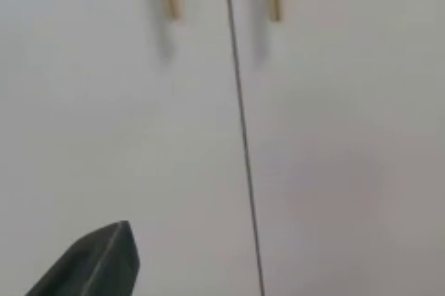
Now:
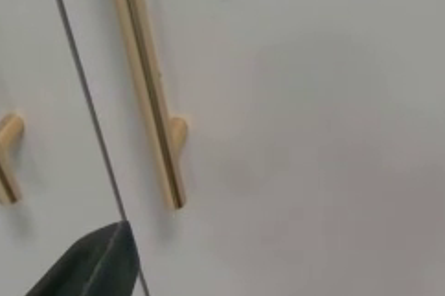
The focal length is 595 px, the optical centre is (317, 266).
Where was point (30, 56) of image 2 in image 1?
out of view
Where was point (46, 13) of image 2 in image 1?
out of view
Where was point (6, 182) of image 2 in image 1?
[171, 2]
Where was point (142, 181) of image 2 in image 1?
[246, 6]
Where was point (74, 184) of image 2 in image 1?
[205, 8]
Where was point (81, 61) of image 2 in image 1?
out of view
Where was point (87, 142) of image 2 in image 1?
out of view
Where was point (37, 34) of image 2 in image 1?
out of view
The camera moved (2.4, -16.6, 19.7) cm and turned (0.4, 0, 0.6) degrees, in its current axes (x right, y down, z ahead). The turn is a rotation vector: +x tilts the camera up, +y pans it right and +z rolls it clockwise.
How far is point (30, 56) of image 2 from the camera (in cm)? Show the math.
Match in image 1: out of view, so can't triangulate
Estimated depth ≈ 23.9 cm
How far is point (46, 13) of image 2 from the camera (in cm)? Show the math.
Match in image 1: out of view, so can't triangulate
Estimated depth ≈ 22.7 cm
